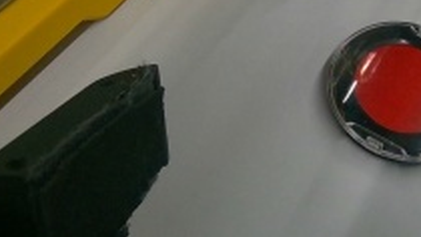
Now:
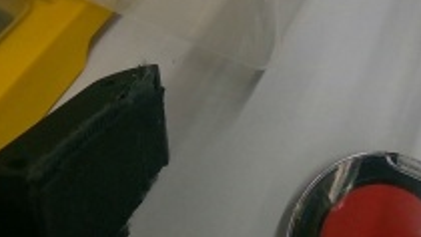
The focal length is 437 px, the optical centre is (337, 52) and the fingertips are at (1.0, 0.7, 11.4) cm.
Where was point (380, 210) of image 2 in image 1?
[403, 62]
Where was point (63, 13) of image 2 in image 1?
out of view
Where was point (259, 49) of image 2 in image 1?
out of view
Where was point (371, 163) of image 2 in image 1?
[399, 29]
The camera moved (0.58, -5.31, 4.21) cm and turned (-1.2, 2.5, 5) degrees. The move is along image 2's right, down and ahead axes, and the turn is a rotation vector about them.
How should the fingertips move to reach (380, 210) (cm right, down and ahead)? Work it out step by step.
Match in image 1: (403, 62)
Lens distortion: small
Without the rotation = (403, 62) rotated by (1.2, -2.5, -5) degrees = (384, 48)
Disparity in y = 48 - 210 = -162 px
Pixels from centre = 48 - 52 = -4 px
Depth = (focal length * move down - pixels from centre * move ahead) / disparity = (437 * (-5.31) - (-4) * 4.21) / (-162) = (-2320.47 - (-16.84)) / (-162) = -2303.63 / (-162) = 14.2 cm
Right of the camera = (x - centre x) * depth / focal length = (380 - 337) * 14.2 / 437 = 1.4 cm
Down from the camera = (y - centre y) * depth / focal length = (210 - 52) * 14.2 / 437 = 5.1 cm
From the fingertips = (right, down, depth) - fingertips = (1.4, 5.1, 14.2) - (1.0, 0.7, 11.4) = (0.4, 4.4, 2.8) cm
If I closed now, would that point be between the fingertips? no
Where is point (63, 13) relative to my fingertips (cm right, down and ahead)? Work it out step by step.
Match in image 1: out of view, so can't triangulate
Depth by eye: about 15.7 cm
Right of the camera = (x - centre x) * depth / focal length = (63 - 337) * 15.7 / 437 = -9.8 cm
Down from the camera = (y - centre y) * depth / focal length = (13 - 52) * 15.7 / 437 = -1.4 cm
From the fingertips = (right, down, depth) - fingertips = (-9.8, -1.4, 15.7) - (1.0, 0.7, 11.4) = (-10.8, -2.1, 4.3) cm
If I closed now, would that point be between the fingertips? no
